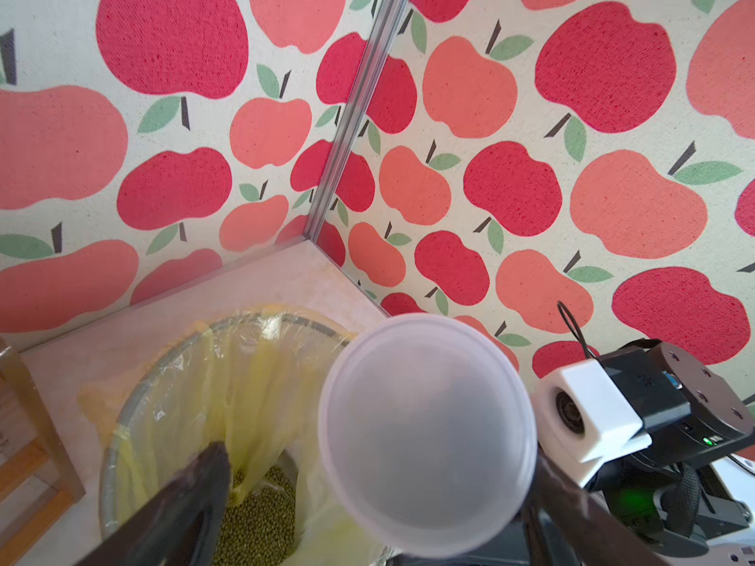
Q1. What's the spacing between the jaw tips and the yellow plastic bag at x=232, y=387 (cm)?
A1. ~27.6 centimetres

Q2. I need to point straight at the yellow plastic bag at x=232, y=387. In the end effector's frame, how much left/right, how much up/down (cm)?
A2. 14.3 centimetres to the left, 15.3 centimetres down

